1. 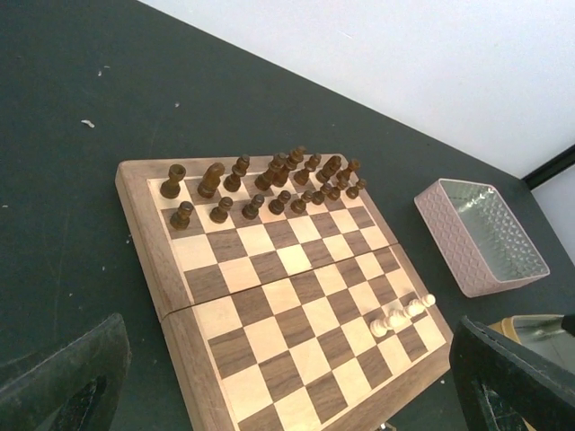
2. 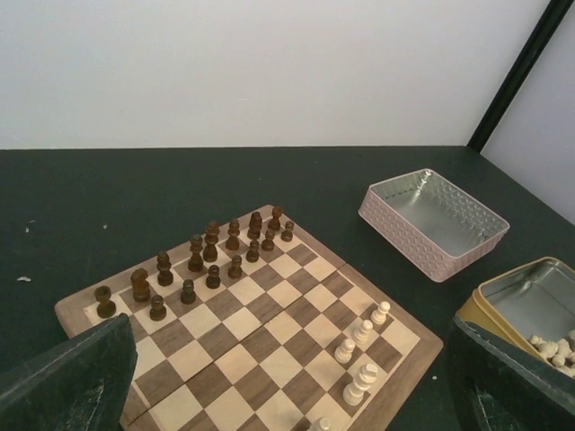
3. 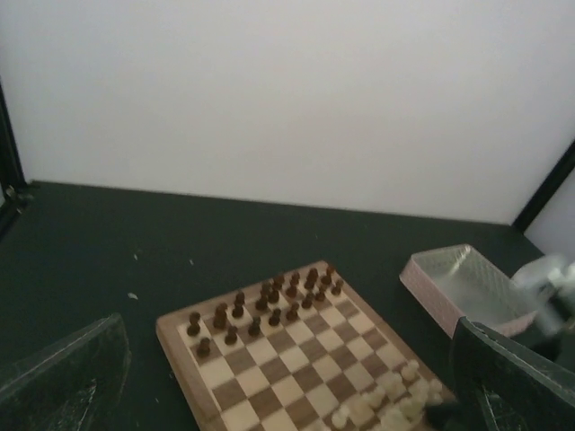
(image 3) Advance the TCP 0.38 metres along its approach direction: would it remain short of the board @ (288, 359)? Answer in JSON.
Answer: {"estimate": false}
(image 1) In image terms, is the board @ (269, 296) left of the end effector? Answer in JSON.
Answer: {"estimate": true}
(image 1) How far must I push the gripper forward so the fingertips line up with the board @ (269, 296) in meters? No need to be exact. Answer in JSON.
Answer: {"estimate_m": 0.17}
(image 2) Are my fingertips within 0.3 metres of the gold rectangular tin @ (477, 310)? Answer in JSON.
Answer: {"estimate": false}
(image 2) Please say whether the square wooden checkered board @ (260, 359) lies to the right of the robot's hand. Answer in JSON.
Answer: {"estimate": false}
